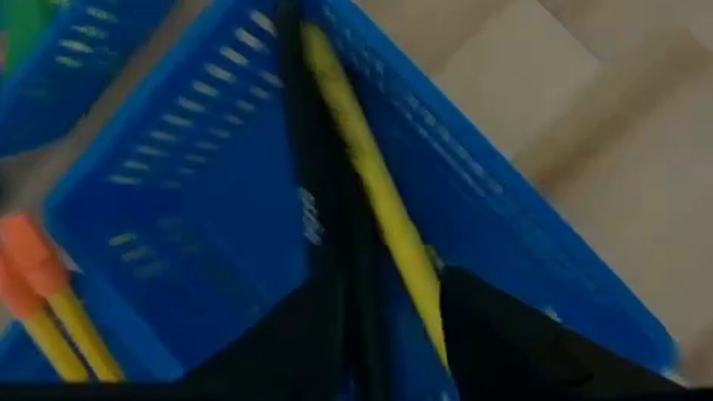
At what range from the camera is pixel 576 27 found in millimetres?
171

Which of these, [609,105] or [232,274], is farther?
[232,274]

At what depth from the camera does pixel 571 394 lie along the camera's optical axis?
0.056 metres

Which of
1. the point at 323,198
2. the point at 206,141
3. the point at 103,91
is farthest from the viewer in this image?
the point at 103,91

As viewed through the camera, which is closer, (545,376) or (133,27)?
(545,376)

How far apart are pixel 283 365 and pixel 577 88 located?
153 mm

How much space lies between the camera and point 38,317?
0.144 m

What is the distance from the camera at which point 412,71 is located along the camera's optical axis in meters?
0.125

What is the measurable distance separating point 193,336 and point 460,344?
0.341 feet

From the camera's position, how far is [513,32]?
174 mm

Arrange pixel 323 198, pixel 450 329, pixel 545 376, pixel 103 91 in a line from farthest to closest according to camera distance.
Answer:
pixel 103 91, pixel 323 198, pixel 450 329, pixel 545 376

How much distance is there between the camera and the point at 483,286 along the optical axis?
0.091 m

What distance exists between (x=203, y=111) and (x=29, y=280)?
72 millimetres

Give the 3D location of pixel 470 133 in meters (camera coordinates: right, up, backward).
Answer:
(0.029, 0.017, -0.125)

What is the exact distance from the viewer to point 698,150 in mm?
168

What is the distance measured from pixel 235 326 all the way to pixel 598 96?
0.509 ft

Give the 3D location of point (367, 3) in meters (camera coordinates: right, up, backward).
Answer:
(0.004, 0.073, -0.182)

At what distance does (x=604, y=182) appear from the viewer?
17.4cm

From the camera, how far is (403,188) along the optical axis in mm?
184

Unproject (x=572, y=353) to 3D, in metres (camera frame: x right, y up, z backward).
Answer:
(0.029, -0.021, -0.066)

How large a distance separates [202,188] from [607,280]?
0.479 ft

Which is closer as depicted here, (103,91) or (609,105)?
(609,105)

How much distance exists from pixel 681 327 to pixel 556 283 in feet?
0.159
